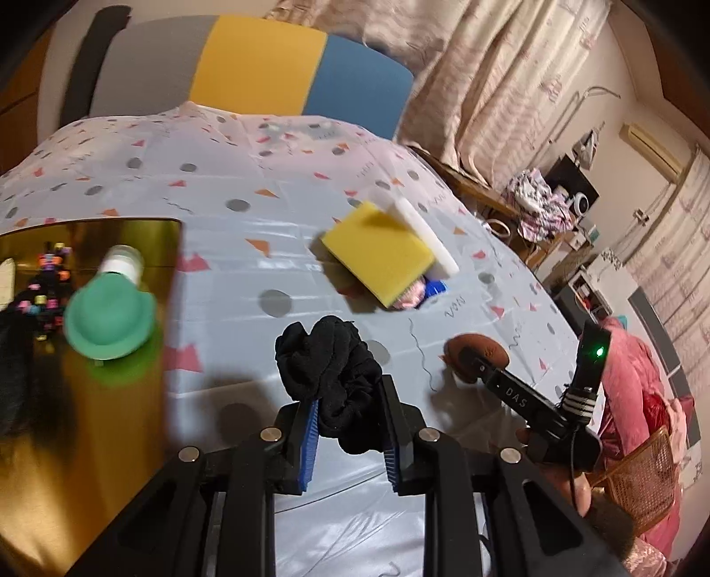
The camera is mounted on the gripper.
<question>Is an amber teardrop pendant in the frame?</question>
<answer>no</answer>
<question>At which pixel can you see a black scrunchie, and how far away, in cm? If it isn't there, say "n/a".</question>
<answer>(331,369), 10 centimeters</answer>
